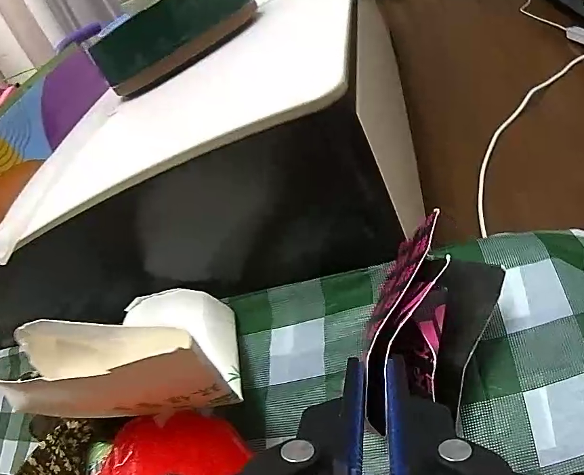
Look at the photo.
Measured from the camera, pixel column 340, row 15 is 224 mm away.
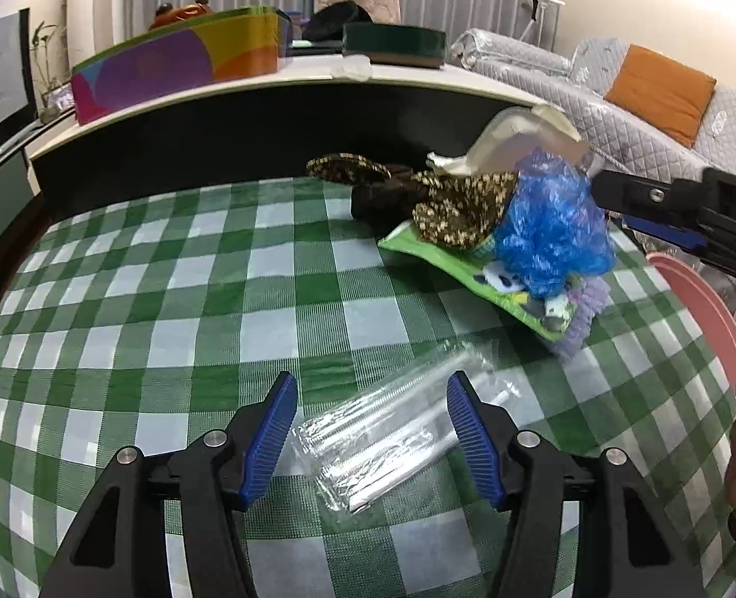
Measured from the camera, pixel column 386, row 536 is 101 mm away.
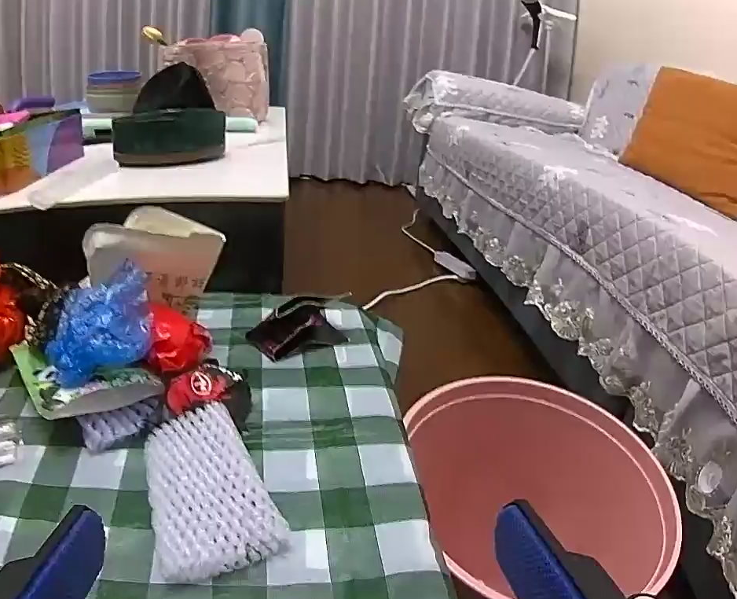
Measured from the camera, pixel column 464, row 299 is 1276 mm away.
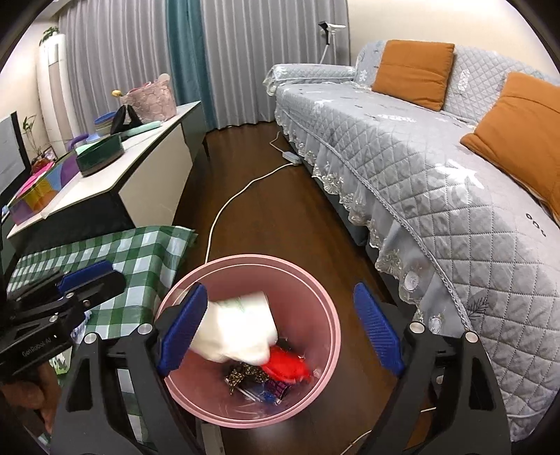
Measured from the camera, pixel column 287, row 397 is 318 mm away.
